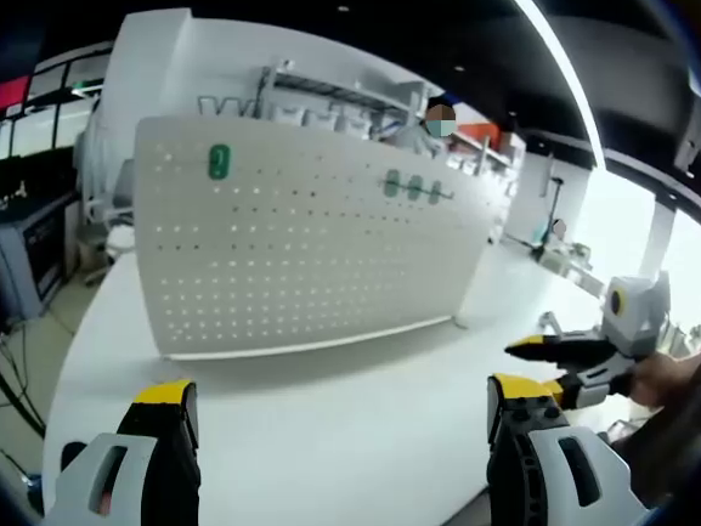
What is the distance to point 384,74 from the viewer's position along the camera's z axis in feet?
8.530

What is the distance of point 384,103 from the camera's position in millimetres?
2407

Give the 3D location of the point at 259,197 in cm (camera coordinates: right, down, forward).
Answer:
(-11.7, -8.5, 31.3)

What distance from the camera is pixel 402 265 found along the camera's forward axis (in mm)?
487

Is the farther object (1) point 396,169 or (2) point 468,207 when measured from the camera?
(2) point 468,207

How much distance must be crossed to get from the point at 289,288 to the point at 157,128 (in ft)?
0.990

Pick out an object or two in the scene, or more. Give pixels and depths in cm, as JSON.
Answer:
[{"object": "pegboard", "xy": [311, 250], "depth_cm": 38.3}, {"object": "wall", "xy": [229, 108], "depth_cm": 204.3}]

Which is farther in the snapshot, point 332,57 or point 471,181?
point 332,57

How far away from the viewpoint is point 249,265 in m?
0.346

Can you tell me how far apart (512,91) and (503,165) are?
5.456ft

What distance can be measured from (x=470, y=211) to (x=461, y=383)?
0.362 meters

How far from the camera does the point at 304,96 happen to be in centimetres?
232.5

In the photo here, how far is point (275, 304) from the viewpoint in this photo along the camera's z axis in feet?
1.289

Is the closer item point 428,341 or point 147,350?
point 147,350

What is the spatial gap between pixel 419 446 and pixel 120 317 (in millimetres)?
606

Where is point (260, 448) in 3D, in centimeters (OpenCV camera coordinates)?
(-11.4, 24.3, 25.7)

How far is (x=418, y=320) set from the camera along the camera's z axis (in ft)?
1.955

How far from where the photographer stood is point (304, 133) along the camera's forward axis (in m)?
0.301
